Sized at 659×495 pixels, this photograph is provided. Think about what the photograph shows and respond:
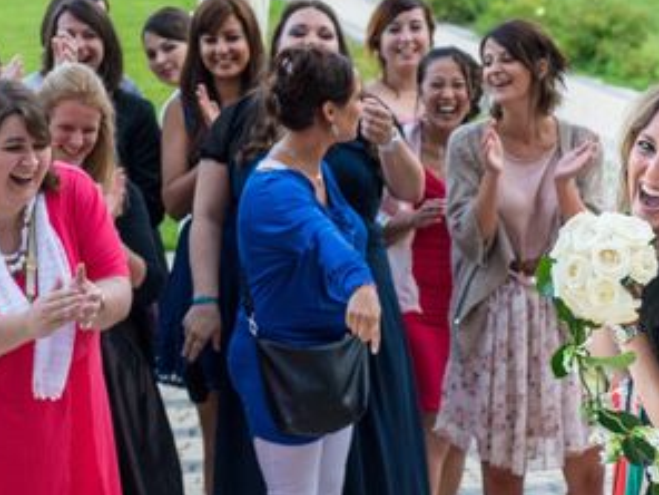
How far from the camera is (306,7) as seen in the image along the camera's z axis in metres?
7.07

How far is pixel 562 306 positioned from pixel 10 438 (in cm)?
165

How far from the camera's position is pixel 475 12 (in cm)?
2162

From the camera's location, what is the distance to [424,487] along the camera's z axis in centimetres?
657

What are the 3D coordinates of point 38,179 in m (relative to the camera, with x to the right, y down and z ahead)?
(-0.72, -0.17, 5.19)

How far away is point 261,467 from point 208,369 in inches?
25.3

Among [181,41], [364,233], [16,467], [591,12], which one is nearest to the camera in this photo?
[16,467]

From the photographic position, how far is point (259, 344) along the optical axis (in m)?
5.82

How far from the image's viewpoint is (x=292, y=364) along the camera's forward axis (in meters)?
5.72

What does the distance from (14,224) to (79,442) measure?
0.58 meters

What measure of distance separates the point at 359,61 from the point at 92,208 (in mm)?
13910

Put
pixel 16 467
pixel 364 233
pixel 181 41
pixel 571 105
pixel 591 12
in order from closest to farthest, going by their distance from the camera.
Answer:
pixel 16 467, pixel 364 233, pixel 181 41, pixel 571 105, pixel 591 12

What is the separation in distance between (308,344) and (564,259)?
185 cm

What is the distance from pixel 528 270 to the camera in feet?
21.1

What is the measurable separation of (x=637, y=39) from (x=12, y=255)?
14.8 m

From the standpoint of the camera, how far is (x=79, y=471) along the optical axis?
528 centimetres

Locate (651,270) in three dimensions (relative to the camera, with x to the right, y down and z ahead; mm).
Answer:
(625, 45, 3978)

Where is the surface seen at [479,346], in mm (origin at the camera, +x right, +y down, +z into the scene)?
(473, 312, 6479)

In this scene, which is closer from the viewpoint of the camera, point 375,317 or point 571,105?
point 375,317

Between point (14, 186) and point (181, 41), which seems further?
point (181, 41)

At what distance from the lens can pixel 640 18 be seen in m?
19.5

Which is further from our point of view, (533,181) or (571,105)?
(571,105)

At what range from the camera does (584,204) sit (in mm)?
6332
